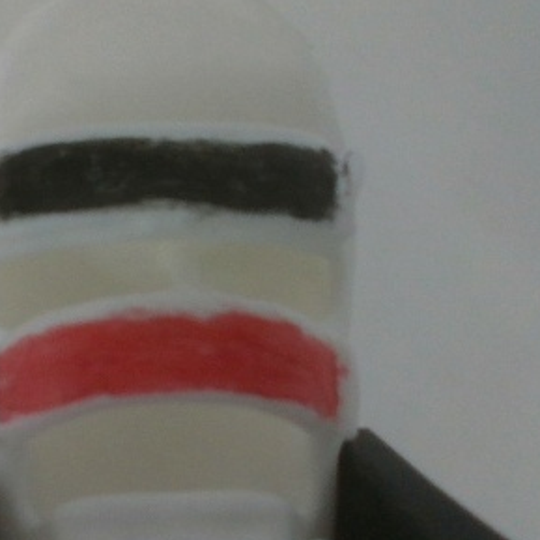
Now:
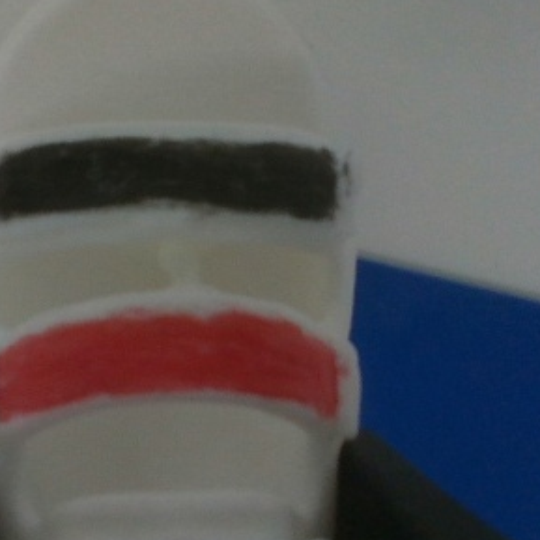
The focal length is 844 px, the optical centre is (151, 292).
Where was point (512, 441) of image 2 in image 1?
out of view
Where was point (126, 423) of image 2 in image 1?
moved
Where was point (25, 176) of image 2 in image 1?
moved
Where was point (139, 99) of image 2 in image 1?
moved
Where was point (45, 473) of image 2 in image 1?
moved
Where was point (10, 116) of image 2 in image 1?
moved
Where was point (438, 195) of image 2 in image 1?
out of view
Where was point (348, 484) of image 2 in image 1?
on the gripper
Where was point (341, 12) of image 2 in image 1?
out of view
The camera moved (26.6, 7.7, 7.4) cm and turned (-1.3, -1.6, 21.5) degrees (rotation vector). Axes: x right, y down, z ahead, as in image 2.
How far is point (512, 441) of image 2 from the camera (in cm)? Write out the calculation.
Match in image 1: out of view, so can't triangulate
Depth ≈ 20.1 cm
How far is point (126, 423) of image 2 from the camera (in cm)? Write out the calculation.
Match in image 1: it moved, so can't triangulate
Depth ≈ 9.9 cm
